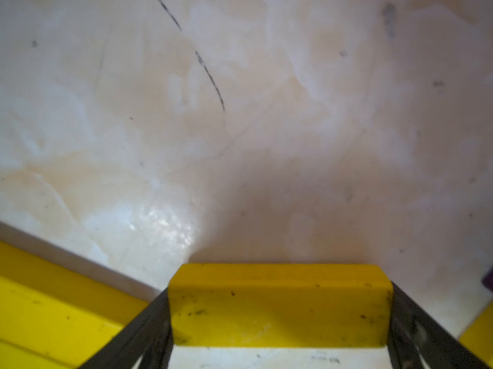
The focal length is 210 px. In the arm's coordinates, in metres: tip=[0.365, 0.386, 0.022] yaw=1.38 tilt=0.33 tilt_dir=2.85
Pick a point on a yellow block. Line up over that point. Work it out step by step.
Yellow block: at (238, 305)
Going straight down, the gripper lands at: (272, 300)
Gap right in the image ~ -0.014 m
Gap up in the image ~ 0.006 m (measured in the arm's xy plane; from this camera angle, the point appears below the landing spot)
Image right, in the arm's axes = (cos(yaw), sin(yaw)) = (cos(1.38), sin(1.38)) = (0.190, 0.982)
Image up, in the arm's axes = (-sin(yaw), cos(yaw)) = (-0.982, 0.190)
Move = gap right * image right + gap up * image up = -0.014 * (0.190, 0.982) + 0.006 * (-0.982, 0.190) = (-0.009, -0.013) m
Goal = tip + move = (0.365, 0.386) + (-0.009, -0.013) = (0.356, 0.373) m
Length of the move = sqrt((-0.009)**2 + (-0.013)**2) = 0.016 m
Lined up to begin with (within 0.02 m)? 0.016 < 0.02, so yes
